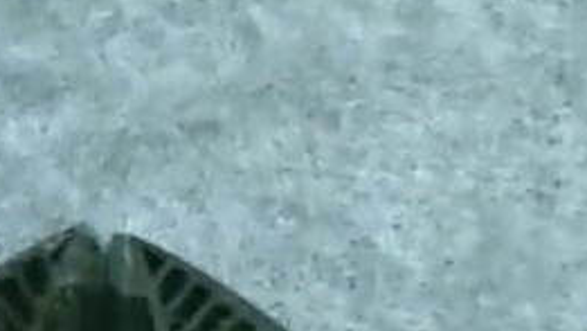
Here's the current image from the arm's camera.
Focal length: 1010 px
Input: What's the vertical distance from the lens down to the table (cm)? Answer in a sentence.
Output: The camera is at 14.9cm.
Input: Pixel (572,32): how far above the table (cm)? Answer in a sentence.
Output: It's 0.0cm up.
